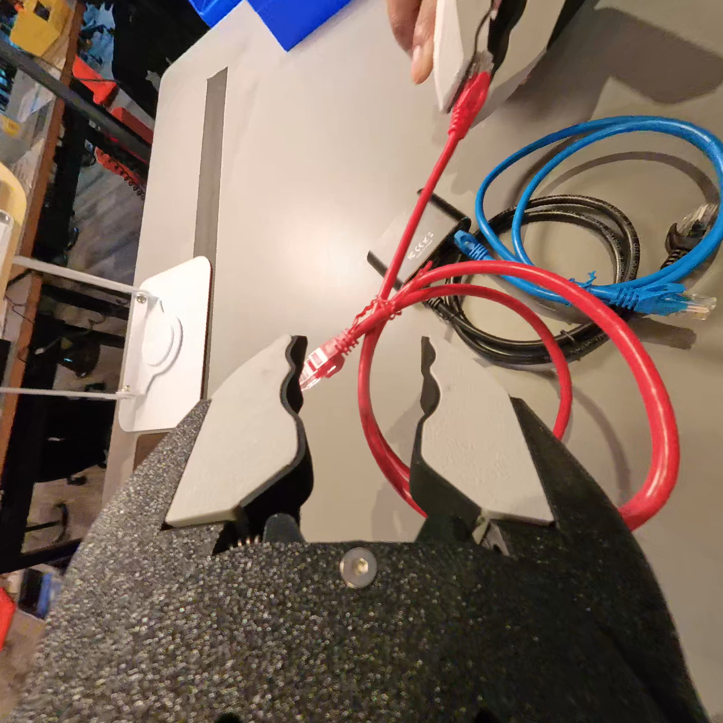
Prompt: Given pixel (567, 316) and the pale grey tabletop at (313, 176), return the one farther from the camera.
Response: pale grey tabletop at (313, 176)

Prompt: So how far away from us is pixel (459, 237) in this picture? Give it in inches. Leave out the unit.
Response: 8.9

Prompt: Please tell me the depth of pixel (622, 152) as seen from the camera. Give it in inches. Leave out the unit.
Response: 8.4

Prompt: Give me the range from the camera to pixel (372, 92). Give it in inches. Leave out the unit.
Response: 13.0

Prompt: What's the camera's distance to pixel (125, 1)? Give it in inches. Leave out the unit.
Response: 61.8

